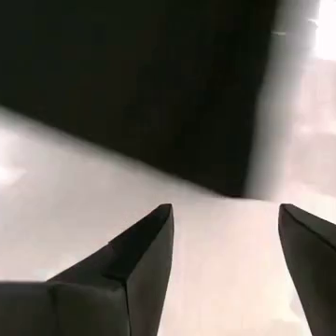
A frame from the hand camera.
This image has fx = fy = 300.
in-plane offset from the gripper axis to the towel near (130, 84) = left by 2 inches, then up by 2 inches
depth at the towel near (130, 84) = 6 inches
